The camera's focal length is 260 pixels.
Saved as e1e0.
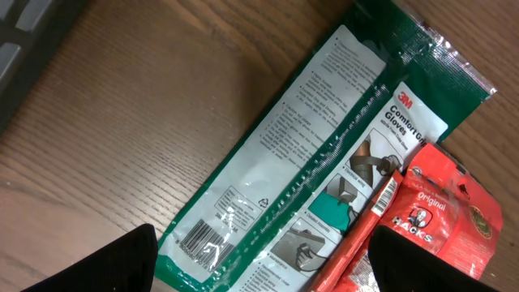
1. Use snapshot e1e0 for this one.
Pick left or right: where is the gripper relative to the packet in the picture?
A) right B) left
B)
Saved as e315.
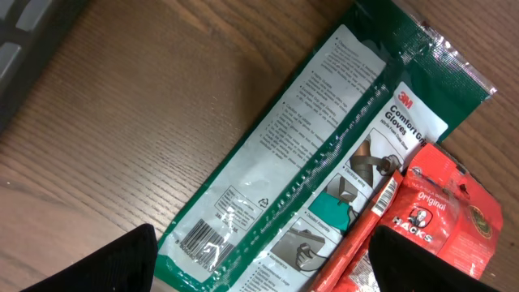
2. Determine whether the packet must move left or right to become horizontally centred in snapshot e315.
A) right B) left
B)
